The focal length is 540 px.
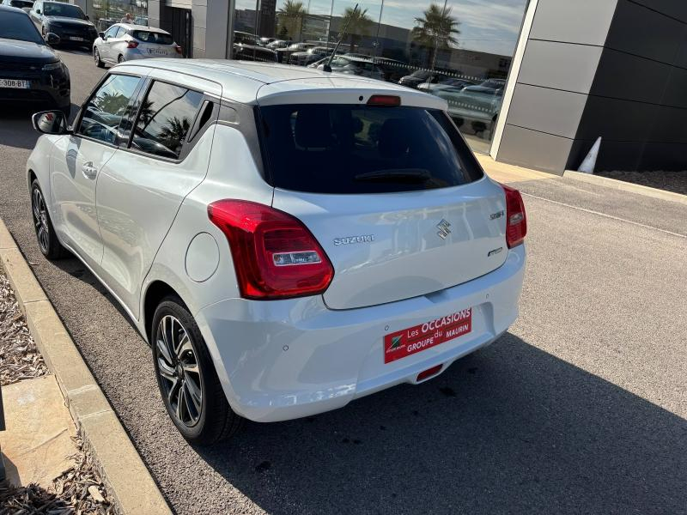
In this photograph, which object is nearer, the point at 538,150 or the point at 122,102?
the point at 122,102

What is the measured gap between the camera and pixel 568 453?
2855 mm

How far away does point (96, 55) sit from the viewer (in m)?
19.8

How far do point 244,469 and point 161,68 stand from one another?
2.24 meters

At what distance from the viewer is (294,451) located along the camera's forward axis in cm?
269

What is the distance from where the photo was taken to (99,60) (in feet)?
64.1

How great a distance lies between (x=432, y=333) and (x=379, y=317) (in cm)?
37

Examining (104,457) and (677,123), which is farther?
(677,123)

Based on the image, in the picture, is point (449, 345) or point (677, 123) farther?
point (677, 123)

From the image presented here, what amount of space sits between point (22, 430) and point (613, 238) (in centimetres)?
712

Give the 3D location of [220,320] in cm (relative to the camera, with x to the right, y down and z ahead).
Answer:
(-50, 26, 221)

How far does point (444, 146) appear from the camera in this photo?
9.57 ft

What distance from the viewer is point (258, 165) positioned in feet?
7.49

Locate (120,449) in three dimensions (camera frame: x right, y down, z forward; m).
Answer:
(-1.03, 0.89, 2.50)

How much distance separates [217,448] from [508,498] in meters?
1.40

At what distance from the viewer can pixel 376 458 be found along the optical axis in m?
2.69

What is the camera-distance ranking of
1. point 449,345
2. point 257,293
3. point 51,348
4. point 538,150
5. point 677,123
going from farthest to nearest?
point 677,123
point 538,150
point 51,348
point 449,345
point 257,293

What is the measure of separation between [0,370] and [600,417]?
11.5 ft

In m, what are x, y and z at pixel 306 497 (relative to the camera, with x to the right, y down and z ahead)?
(-0.17, 1.07, 2.42)

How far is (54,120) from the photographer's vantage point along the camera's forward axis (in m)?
3.88

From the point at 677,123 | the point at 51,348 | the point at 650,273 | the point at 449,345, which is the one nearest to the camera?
the point at 449,345

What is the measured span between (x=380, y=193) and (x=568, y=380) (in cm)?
204

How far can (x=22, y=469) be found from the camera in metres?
2.47
